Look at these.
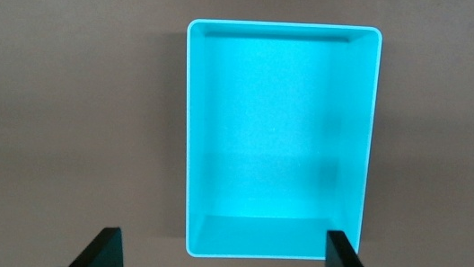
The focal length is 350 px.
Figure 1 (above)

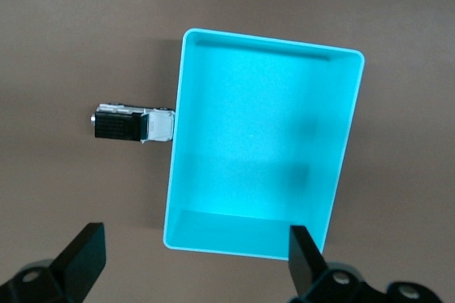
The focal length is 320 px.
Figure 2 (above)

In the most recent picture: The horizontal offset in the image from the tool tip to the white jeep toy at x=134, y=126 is 11.4 centimeters left.
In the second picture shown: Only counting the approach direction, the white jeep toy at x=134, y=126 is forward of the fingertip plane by 30.6 centimeters.
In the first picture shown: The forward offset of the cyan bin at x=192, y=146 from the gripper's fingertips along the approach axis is 26.0 centimeters.
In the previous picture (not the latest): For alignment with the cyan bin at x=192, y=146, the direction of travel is left.
